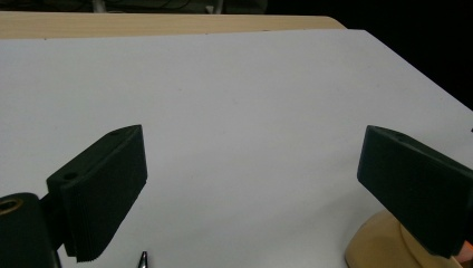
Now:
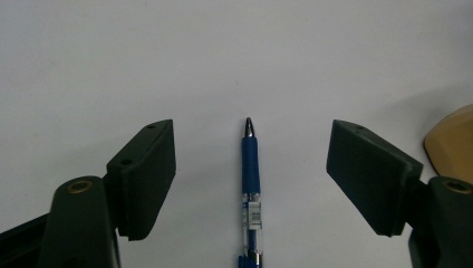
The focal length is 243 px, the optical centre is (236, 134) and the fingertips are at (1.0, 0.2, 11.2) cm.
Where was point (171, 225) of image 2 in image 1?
out of view
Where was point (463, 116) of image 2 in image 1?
[372, 229]
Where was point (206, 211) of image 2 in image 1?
out of view
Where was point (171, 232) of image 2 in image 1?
out of view
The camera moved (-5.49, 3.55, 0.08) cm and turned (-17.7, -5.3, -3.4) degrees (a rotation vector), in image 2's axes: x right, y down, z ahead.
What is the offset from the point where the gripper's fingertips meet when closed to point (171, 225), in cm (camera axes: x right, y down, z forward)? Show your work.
Match in image 1: out of view, so can't triangulate
Depth by eye ≈ 14.9 cm
Right of the camera = (x − centre x) × depth ÷ focal length = (171 − 236) × 14.9 ÷ 243 = -4.0 cm
Down from the camera = (y − centre y) × depth ÷ focal length = (225 − 134) × 14.9 ÷ 243 = 5.6 cm
Offset = (right, down, depth) − fingertips = (-4.0, 5.6, 14.9) − (1.0, 0.2, 11.2) = (-5.0, 5.4, 3.7) cm
Between the fingers? no
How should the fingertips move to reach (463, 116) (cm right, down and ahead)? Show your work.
Match in image 1: (372, 229)
Lens distortion: small
Corrected for the turn = (372, 229) rotated by (17.7, 5.3, 3.4) degrees = (388, 161)
Disparity in x = 388 − 463 = -75 px
Pixels from centre = 388 − 236 = 152 px
Depth = (focal length × move right − pixels from centre × move ahead) ÷ disparity = (243 × (-5.49) − 152 × 0.08) ÷ (-75) = (-1334.07 − 12.16) ÷ (-75) = -1346.23 ÷ (-75) = 17.9 cm
Right of the camera ≈ 16.9 cm
Down from the camera ≈ -1.3 cm
Offset = (right, down, depth) − fingertips = (16.9, -1.3, 17.9) − (1.0, 0.2, 11.2) = (15.9, -1.5, 6.7) cm
Between the fingers? no
